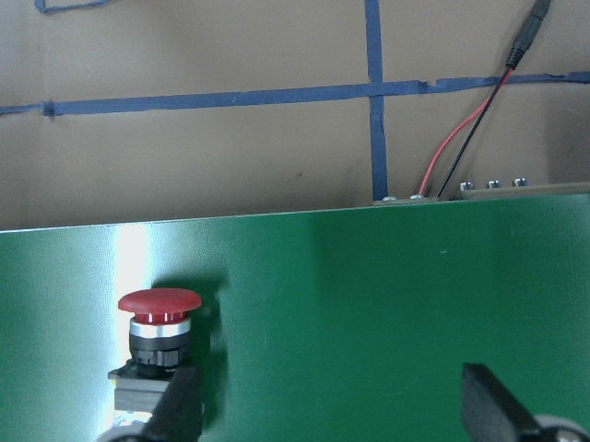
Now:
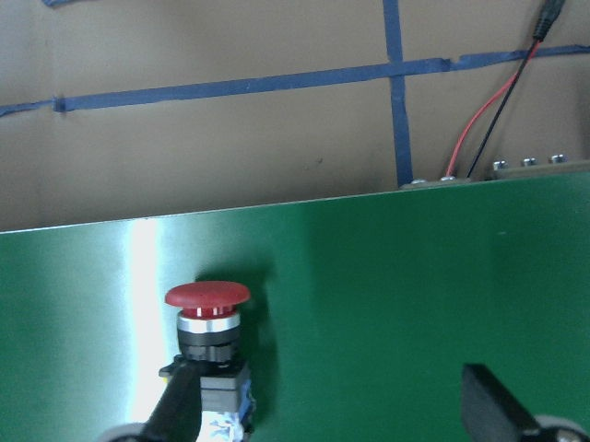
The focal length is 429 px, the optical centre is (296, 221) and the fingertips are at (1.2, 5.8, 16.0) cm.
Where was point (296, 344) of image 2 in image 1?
[250, 350]
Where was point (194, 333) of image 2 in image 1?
[145, 338]
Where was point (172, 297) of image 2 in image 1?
[125, 303]
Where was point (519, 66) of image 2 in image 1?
[492, 92]
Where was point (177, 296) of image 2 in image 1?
[130, 302]
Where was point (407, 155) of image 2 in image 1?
[383, 171]
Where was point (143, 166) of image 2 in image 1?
[128, 172]
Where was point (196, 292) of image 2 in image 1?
[149, 298]
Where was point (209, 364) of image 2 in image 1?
[157, 368]
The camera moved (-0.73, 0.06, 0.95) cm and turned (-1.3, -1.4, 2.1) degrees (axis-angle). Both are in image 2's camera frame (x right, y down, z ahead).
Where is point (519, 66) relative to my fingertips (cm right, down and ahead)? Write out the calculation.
In image 1: (492, 92)
Lens distortion: small
Without the rotation = (492, 92) rotated by (1.3, 1.4, -2.1) degrees = (501, 72)
Shift in x = 501 - 519 = -18 px
Pixels from centre = 501 - 296 = 205 px
Depth = (focal length * move right - pixels from centre * move ahead) / shift = (429 * (-0.73) - 205 * 0.95) / (-18) = (-313.17 - 194.75) / (-18) = -507.92 / (-18) = 28.2 cm
Right of the camera = (x - centre x) * depth / focal length = (519 - 296) * 28.2 / 429 = 14.7 cm
Down from the camera = (y - centre y) * depth / focal length = (66 - 221) * 28.2 / 429 = -10.2 cm
From the fingertips = (right, down, depth) - fingertips = (14.7, -10.2, 28.2) - (1.2, 5.8, 16.0) = (13.5, -16.0, 12.2) cm
Between the fingers? no
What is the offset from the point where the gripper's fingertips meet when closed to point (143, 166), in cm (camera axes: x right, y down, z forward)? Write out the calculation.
In image 1: (128, 172)
Lens distortion: small
Without the rotation = (128, 172) rotated by (1.3, 1.4, -2.1) degrees = (138, 169)
Shift in x = 138 - 143 = -5 px, too small to triangulate
Estimated depth: about 29.9 cm
Right of the camera = (x - centre x) * depth / focal length = (143 - 296) * 29.9 / 429 = -10.7 cm
Down from the camera = (y - centre y) * depth / focal length = (166 - 221) * 29.9 / 429 = -3.8 cm
From the fingertips = (right, down, depth) - fingertips = (-10.7, -3.8, 29.9) - (1.2, 5.8, 16.0) = (-11.9, -9.6, 13.9) cm
Between the fingers? no
